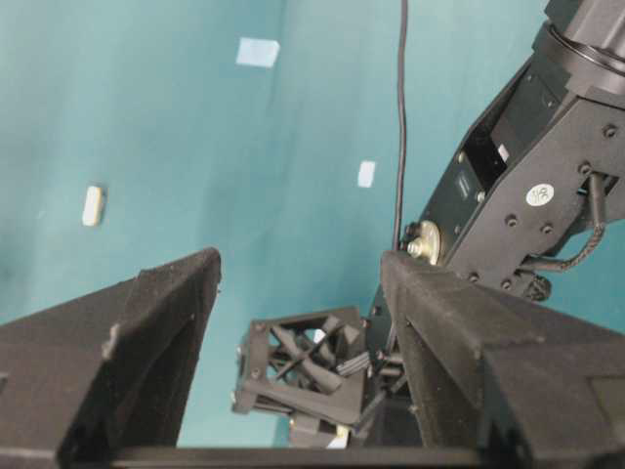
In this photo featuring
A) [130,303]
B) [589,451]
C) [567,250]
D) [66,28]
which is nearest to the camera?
[589,451]

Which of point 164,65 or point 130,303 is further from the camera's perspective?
point 164,65

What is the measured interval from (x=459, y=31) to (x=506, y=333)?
16.59 inches

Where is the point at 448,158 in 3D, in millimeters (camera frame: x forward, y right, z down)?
(473, 105, -63)

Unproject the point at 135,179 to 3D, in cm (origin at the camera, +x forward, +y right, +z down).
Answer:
(42.8, -11.7, -4.3)

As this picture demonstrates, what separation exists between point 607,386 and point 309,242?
0.378m

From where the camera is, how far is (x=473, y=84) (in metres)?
0.474

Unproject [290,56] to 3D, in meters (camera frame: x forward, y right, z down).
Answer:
(0.445, -0.013, -0.131)

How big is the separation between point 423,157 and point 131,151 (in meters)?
0.208

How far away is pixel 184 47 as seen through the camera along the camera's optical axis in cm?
42.9

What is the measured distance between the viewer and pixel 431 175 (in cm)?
47.1

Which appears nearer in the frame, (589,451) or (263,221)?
(589,451)

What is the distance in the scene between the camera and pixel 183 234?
0.436 m

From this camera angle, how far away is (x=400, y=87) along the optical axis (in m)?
0.460

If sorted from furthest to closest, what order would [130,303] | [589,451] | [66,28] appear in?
[66,28] → [130,303] → [589,451]

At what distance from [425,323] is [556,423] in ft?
0.150

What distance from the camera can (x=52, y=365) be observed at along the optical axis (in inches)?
3.32

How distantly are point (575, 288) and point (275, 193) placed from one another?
9.82 inches

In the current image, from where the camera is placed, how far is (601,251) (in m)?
0.502

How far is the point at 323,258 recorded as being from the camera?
1.501ft

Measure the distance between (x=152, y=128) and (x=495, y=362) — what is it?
1.240 feet

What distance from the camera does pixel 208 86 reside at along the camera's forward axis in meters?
0.434

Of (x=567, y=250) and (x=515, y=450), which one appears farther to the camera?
(x=567, y=250)
